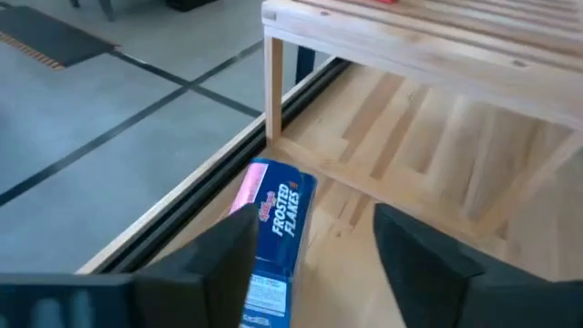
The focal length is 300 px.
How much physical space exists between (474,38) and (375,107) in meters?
0.229

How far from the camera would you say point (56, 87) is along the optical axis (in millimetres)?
1989

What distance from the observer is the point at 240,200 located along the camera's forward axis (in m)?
0.159

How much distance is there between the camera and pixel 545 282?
4.6cm

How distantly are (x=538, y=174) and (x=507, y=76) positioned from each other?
3.23 inches

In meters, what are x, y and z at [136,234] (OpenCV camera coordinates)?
(-0.141, 0.061, 0.262)

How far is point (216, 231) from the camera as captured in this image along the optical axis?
7.8 cm

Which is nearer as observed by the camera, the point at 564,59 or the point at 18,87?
the point at 564,59

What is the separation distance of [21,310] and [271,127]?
1.022 feet

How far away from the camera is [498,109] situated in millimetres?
450

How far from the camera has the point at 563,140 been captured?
0.640 ft

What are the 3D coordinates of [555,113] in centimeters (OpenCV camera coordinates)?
(16.5, -3.4, 18.5)

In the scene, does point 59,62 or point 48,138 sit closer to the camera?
point 48,138

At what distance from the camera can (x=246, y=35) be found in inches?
103.97

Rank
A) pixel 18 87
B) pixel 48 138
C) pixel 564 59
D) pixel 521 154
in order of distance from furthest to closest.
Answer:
pixel 18 87 > pixel 48 138 > pixel 521 154 > pixel 564 59

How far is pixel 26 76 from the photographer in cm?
207.2

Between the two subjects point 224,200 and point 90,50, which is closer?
point 224,200

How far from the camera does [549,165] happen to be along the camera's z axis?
20.7 cm

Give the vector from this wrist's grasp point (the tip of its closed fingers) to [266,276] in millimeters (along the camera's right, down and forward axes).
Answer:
(-23, 32, 27)

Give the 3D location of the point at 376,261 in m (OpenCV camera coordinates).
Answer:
(0.076, 0.087, 0.269)

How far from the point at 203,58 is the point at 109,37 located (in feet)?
3.053

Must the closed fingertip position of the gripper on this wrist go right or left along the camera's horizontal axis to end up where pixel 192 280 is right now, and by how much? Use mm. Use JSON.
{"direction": "left", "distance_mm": 29}

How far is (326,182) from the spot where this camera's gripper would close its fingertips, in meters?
0.224

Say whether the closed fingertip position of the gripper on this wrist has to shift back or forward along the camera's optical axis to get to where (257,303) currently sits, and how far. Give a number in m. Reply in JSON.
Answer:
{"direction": "forward", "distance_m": 0.040}

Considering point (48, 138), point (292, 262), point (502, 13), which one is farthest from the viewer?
point (48, 138)

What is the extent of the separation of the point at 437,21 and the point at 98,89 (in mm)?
2304

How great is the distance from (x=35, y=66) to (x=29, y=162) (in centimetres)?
110.9
